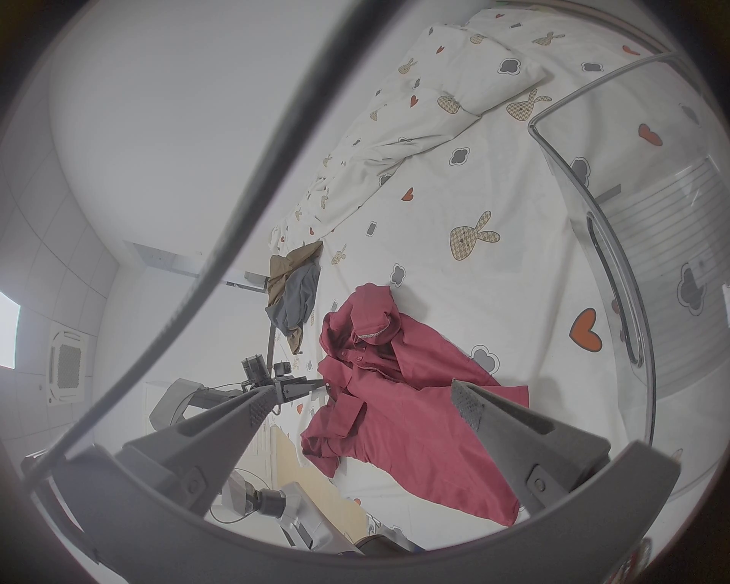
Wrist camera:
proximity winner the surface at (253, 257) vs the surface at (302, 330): The surface at (302, 330).
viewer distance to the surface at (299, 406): 26.9 inches.
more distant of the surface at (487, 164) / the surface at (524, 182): The surface at (487, 164).
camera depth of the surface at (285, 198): 48.3 inches.
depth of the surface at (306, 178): 42.4 inches.
